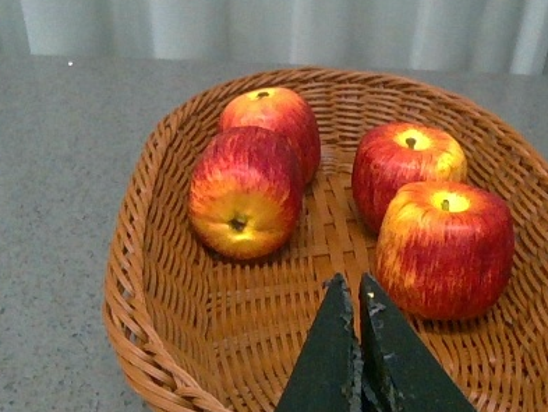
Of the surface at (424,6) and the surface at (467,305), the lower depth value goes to the surface at (467,305).
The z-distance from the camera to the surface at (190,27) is sixty-three centimetres.
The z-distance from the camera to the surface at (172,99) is fifty-five centimetres.
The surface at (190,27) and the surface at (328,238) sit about thirty-eight centimetres from each other.
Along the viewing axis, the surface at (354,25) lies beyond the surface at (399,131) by thirty centimetres.
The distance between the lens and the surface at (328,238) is thirty-five centimetres.
